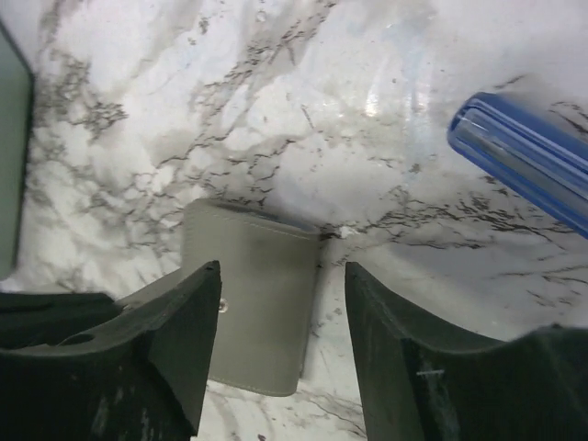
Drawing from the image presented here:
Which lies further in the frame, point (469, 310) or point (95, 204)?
point (95, 204)

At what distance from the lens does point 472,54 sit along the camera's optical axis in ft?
0.401

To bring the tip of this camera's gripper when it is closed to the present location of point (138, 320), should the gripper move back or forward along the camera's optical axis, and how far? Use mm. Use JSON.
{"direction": "back", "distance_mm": 61}

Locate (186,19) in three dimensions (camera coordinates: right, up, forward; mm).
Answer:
(-61, 113, 198)

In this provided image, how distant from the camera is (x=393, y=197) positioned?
15.3 centimetres

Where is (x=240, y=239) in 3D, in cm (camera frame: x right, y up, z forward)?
(-2.7, -0.8, 17.3)

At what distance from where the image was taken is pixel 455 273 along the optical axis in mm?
145

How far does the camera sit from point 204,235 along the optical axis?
17.7 centimetres

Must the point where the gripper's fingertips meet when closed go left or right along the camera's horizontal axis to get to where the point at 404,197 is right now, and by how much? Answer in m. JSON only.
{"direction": "right", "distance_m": 0.051}

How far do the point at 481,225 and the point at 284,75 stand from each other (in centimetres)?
10.9

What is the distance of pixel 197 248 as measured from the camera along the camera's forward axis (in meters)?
0.181

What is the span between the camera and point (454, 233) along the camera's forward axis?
0.142 meters

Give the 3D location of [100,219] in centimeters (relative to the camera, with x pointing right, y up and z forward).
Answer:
(-18.1, 0.4, 33.0)

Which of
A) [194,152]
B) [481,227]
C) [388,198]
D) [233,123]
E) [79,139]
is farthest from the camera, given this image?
[79,139]

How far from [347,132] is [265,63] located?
0.055 m

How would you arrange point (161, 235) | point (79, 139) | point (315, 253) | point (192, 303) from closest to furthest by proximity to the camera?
point (192, 303), point (315, 253), point (161, 235), point (79, 139)

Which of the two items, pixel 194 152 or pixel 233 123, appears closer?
pixel 233 123

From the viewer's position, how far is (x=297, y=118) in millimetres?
172

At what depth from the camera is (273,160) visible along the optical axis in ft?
0.615

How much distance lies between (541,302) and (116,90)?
0.284 metres

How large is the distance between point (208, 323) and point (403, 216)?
8.9cm

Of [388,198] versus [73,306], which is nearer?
[388,198]

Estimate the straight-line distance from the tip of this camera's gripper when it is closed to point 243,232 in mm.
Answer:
33

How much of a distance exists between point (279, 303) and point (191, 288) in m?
0.077

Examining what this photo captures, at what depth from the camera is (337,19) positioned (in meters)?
0.147

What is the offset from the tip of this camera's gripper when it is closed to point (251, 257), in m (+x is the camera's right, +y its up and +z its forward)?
(-0.016, 0.003, 0.027)

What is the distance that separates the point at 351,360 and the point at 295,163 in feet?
0.355
